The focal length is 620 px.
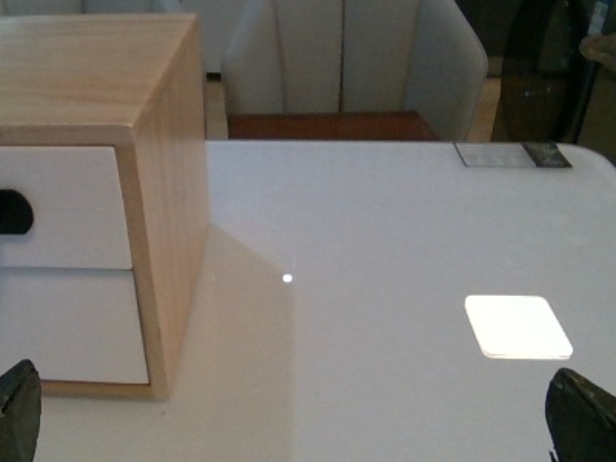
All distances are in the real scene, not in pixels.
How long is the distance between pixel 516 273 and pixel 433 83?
0.65 m

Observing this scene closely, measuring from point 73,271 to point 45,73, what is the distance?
138mm

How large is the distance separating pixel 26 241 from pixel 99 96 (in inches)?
3.79

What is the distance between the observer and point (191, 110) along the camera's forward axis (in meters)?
0.51

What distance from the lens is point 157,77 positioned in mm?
385

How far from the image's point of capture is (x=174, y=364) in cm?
45.5

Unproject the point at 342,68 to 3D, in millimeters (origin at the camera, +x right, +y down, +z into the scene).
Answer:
(66, -318, 1224)

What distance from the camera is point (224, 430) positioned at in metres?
0.42

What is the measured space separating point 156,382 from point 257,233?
10.12 inches

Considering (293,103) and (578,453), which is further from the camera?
(293,103)

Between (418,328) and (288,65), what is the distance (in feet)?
2.55

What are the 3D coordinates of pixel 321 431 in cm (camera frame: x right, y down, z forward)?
(0.9, 14.2, 43.1)

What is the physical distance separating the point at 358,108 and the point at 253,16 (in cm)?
27.3

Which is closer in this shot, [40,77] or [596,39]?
[40,77]

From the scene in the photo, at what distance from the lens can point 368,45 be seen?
1.21 meters

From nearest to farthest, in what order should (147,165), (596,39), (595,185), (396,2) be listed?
1. (147,165)
2. (595,185)
3. (396,2)
4. (596,39)

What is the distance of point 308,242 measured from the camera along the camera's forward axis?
0.64m

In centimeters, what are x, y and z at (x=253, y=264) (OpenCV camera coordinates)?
(-5.4, 3.3, 60.3)

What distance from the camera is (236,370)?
1.553 ft

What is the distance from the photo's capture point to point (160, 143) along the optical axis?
1.264 ft

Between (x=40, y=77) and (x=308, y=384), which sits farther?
(x=308, y=384)

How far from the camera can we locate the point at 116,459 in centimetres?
39.3

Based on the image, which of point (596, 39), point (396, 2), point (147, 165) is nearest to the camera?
point (147, 165)
